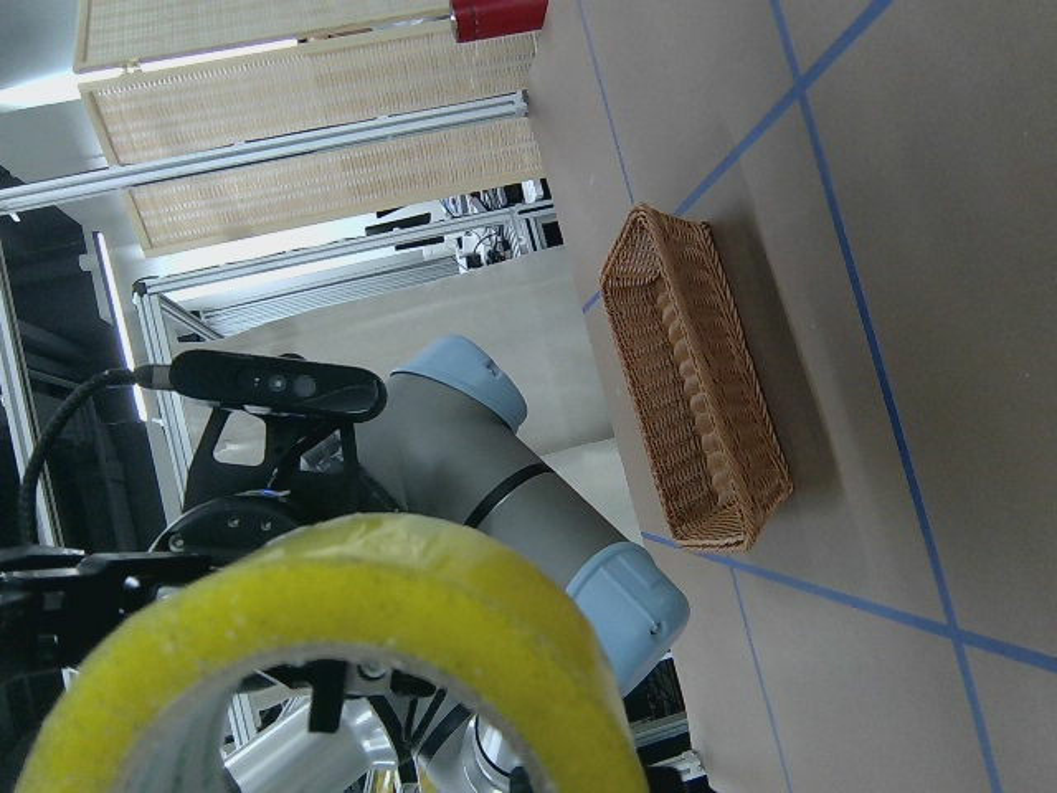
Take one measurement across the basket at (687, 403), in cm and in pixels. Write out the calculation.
Physical span ≈ 32.8 cm
Edge pixels: (634, 209), (744, 548)
Span in pixels = √((744 - 634)² + (548 - 209)²) = 356 px
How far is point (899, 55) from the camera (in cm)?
43.4
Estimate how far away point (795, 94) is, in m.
0.544
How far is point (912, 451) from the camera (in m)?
0.514
